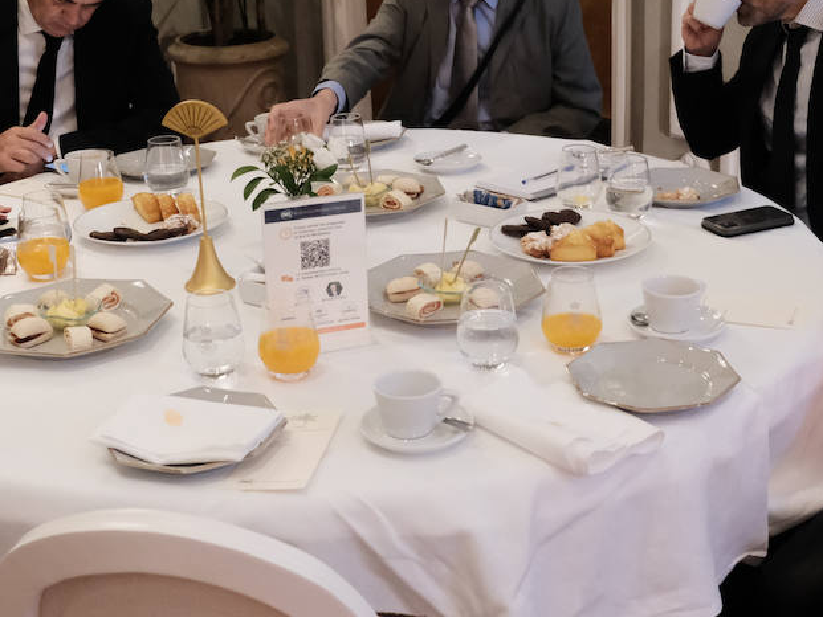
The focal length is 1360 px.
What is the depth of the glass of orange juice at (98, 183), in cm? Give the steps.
Opposite edges: (81, 149), (102, 206)
Real size ≈ 10.9 cm
Size in pixels = √((102 − 81)² + (206 − 149)²) = 61 px
Distance = focal length × real size ÷ size in pixels = 1360 × 10.9 ÷ 61 = 243.0 cm
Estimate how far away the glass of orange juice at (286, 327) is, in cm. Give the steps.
Opposite edges: (288, 284), (287, 380)
Real size ≈ 12.3 cm
Size in pixels = √((288 − 287)² + (380 − 284)²) = 96 px
Distance = focal length × real size ÷ size in pixels = 1360 × 12.3 ÷ 96 = 174.2 cm
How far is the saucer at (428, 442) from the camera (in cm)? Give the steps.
Opposite edges: (361, 419), (467, 437)
Real size ≈ 12.3 cm
Size in pixels = √((467 − 361)² + (437 − 419)²) = 108 px
Distance = focal length × real size ÷ size in pixels = 1360 × 12.3 ÷ 108 = 154.9 cm
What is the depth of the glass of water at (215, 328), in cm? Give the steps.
Opposite edges: (211, 293), (211, 377)
Real size ≈ 10.6 cm
Size in pixels = 377 − 293 = 84 px
Distance = focal length × real size ÷ size in pixels = 1360 × 10.6 ÷ 84 = 171.6 cm
